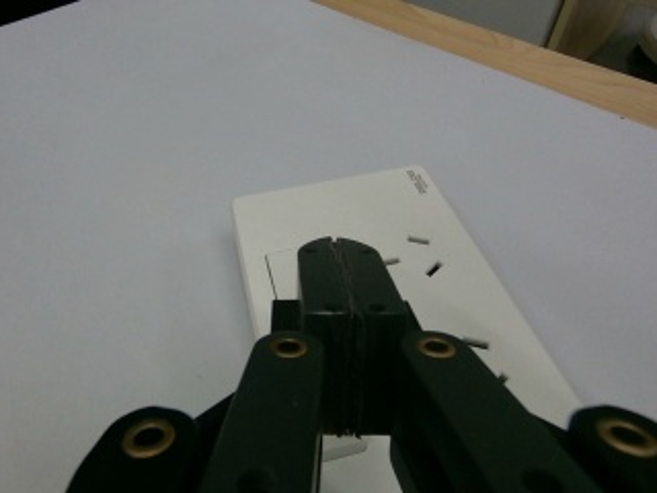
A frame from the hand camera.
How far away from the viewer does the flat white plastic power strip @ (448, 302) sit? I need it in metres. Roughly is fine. about 0.15 metres
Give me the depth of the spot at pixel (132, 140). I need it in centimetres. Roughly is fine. about 24 centimetres
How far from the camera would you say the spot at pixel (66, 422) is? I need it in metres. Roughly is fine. about 0.14 metres
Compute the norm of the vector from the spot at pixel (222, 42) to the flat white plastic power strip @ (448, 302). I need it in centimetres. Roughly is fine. about 27 centimetres
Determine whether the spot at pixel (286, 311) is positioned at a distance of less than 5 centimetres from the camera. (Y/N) N
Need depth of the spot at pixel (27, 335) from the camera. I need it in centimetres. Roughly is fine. about 16 centimetres
